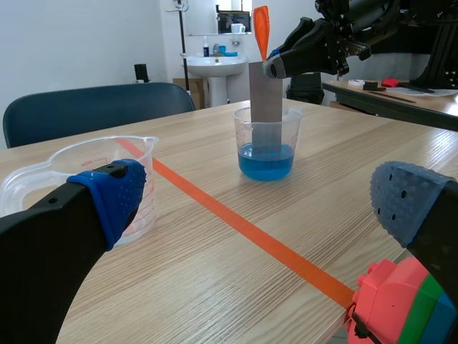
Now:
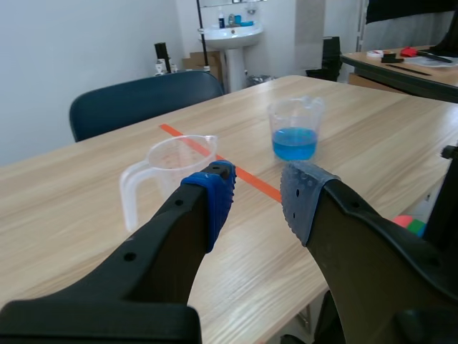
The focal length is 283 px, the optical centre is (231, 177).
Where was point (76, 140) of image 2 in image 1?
[9, 146]
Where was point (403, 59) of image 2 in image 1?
[385, 88]
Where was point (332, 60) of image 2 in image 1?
[313, 94]
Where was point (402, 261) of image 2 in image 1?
on the gripper
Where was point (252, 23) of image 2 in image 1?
[237, 54]
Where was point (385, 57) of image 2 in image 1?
[367, 85]
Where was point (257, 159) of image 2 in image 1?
[220, 177]
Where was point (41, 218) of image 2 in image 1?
out of view
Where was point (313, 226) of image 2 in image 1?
on the gripper
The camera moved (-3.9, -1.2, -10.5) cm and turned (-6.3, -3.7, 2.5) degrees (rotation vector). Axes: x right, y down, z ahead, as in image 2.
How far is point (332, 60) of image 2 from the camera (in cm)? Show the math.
Same point in image 1: (313, 94)
Lens distortion: small
Corrected for the turn = (313, 94) rotated by (6.3, 3.7, -2.5) degrees = (332, 53)
Disparity in y = 53 - 60 = -7 px, too small to triangulate
Estimated depth ~ 243.2 cm
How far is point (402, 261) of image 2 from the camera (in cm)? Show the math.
Same point in image 1: it moves with the camera, so can't triangulate
Estimated depth ~ 7.1 cm
